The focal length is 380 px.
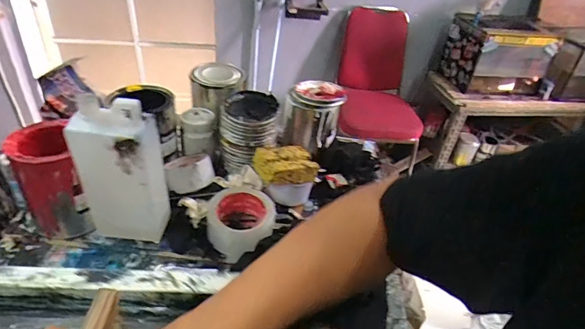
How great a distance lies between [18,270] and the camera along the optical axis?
0.466 meters

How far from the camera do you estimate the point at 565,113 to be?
7.143ft

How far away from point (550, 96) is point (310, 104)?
1881mm

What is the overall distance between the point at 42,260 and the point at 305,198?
0.423 metres

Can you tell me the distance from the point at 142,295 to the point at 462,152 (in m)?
2.071

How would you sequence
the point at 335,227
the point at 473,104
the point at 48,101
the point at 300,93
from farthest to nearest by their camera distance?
the point at 473,104 > the point at 300,93 > the point at 48,101 > the point at 335,227

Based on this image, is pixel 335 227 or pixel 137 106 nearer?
pixel 335 227

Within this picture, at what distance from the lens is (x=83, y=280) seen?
452 mm

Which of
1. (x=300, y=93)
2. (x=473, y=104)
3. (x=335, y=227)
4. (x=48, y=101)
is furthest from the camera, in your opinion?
(x=473, y=104)

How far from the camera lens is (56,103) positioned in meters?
0.605

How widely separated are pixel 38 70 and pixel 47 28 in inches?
9.00

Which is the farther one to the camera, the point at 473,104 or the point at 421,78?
the point at 421,78

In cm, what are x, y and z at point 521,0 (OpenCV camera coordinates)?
(121.2, -86.6, 200.0)

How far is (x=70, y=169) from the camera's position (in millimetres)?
506

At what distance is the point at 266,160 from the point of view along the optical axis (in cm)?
63.5

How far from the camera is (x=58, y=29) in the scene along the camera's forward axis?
6.728 feet

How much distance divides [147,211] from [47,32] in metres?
2.006

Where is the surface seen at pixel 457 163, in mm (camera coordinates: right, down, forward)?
(939, -5, 2160)

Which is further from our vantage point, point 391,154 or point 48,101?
point 391,154

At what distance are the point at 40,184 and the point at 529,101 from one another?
2.186m

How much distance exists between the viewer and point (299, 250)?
34.8 centimetres

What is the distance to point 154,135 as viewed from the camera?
51.2 centimetres

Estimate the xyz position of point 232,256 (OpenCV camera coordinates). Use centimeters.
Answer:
(-9.1, 13.9, 57.5)
